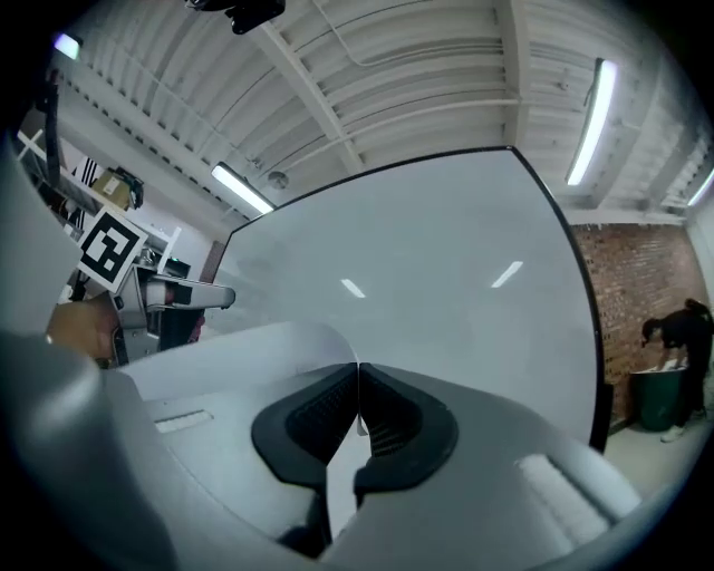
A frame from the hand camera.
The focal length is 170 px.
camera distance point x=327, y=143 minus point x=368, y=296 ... 98.4 centimeters
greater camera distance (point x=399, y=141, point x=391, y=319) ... point x=399, y=141
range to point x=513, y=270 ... 21.2 centimeters
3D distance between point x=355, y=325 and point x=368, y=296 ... 5.6 centimeters
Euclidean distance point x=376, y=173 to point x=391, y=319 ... 38.8 centimeters
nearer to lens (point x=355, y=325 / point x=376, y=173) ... point x=355, y=325
